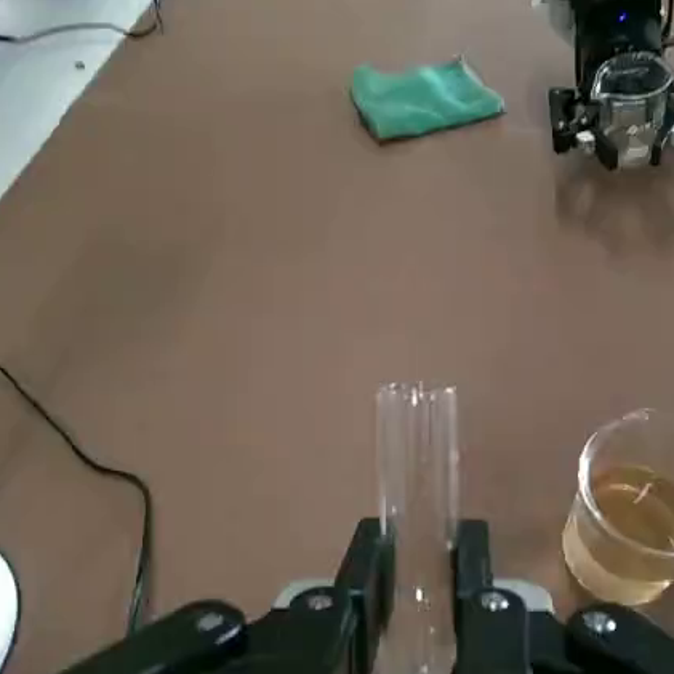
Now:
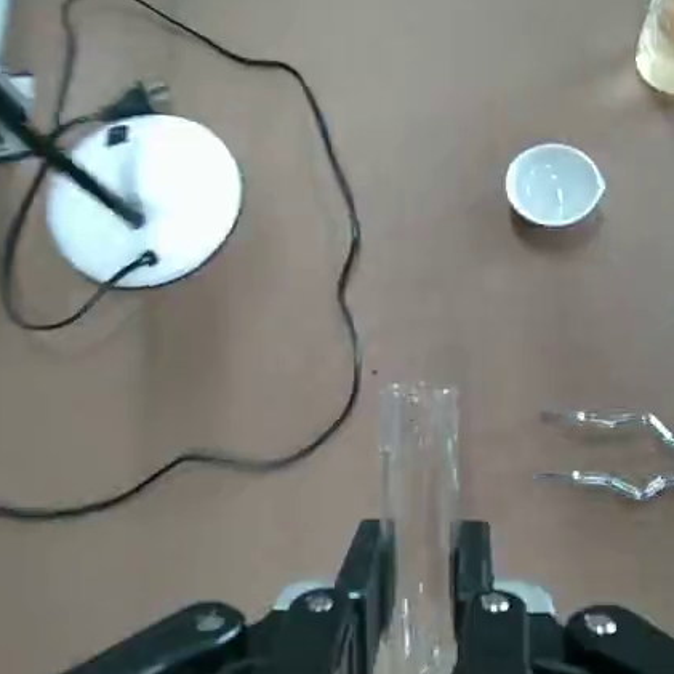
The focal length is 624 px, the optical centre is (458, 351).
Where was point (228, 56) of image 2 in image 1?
[77, 456]
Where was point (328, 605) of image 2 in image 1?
on the gripper
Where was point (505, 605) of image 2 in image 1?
on the gripper
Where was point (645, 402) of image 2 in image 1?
out of view
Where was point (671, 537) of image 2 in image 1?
out of view
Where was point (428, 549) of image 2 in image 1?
moved
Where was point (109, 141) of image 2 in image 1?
out of view
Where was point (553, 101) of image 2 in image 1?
hidden
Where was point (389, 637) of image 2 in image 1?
moved
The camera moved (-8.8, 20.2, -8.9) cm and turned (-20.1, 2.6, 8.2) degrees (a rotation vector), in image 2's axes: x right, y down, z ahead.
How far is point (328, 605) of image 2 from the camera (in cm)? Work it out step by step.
Match in image 1: it moves with the camera, so can't triangulate
Depth ≈ 10.8 cm
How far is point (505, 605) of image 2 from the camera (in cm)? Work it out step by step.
Match in image 1: it moves with the camera, so can't triangulate
Depth ≈ 10.7 cm
